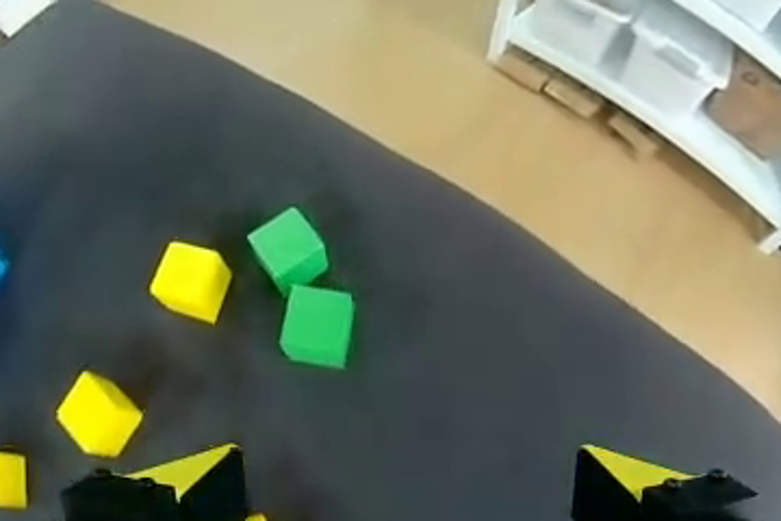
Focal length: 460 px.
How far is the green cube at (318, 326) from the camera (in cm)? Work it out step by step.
Physical size ≈ 3.0 cm
Edges: (285, 321), (349, 332)
Size in pixels = √((349 - 285)² + (332 - 321)²) = 65 px
Distance = focal length × physical size / size in pixels = 460 × 3.0 / 65 = 21.2 cm
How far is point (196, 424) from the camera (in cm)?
20.8
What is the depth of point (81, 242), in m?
0.240
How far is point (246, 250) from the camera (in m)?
0.247
